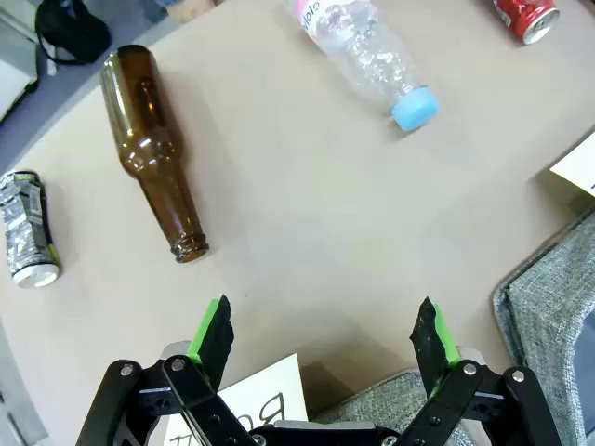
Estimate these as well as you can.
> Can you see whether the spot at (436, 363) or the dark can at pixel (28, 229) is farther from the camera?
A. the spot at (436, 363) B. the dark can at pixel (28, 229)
B. the dark can at pixel (28, 229)
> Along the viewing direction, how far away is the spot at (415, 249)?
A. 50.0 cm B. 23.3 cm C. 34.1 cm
B. 23.3 cm
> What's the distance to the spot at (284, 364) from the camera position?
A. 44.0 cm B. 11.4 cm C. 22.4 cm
C. 22.4 cm
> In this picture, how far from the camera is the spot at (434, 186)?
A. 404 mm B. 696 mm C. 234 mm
C. 234 mm
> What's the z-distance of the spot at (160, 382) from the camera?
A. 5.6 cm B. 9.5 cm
B. 9.5 cm
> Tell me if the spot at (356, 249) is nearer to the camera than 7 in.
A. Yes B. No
B. No
